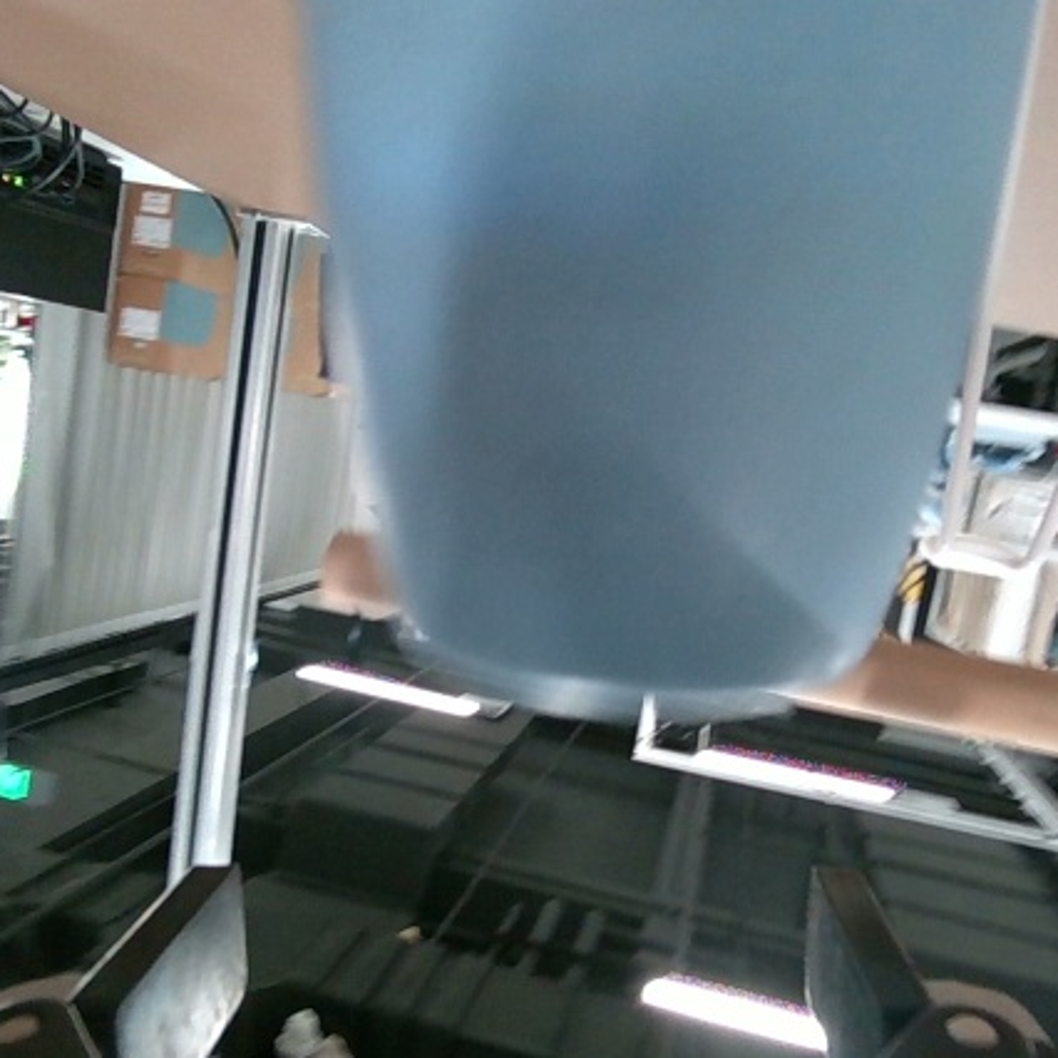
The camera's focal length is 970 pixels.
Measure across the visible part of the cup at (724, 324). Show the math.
Physical span ≈ 7.5 cm
Edge pixels: (356, 324), (972, 324)
Span in pixels = 972 - 356 = 616 px
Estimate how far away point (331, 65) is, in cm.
11.4
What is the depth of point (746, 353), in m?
0.108
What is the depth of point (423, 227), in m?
0.110
